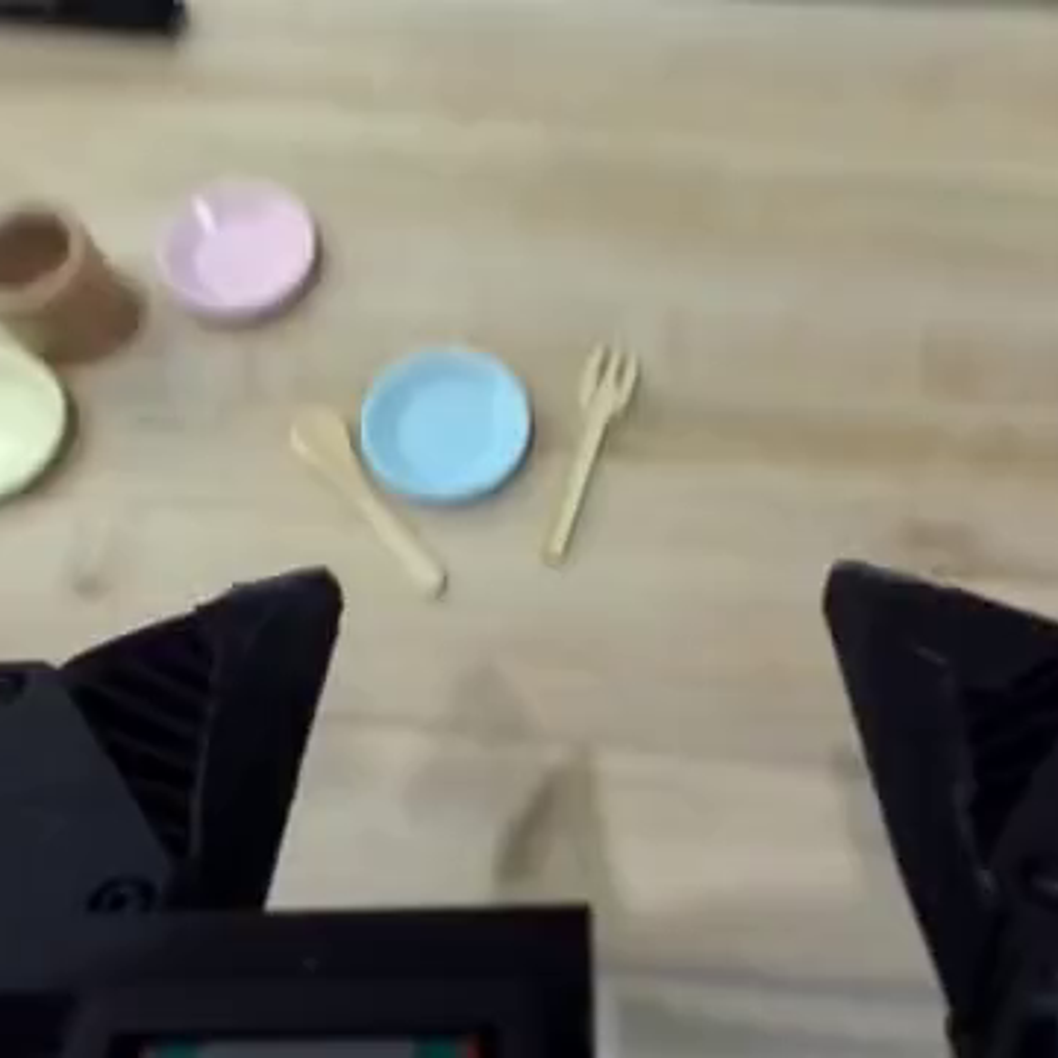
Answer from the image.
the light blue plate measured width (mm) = 79
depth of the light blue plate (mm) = 511
